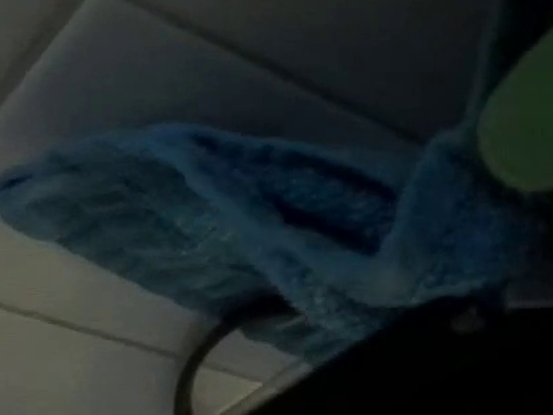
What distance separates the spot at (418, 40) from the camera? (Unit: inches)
Roughly 7.4 in.
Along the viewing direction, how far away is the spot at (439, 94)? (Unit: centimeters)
Estimated at 19.9 cm.
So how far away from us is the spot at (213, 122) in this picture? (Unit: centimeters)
The spot at (213, 122) sits about 20.7 cm away.
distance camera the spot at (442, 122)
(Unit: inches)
8.1 in from the camera.
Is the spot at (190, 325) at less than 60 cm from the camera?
yes
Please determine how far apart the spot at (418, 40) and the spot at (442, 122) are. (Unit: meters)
Looks like 0.025 m.
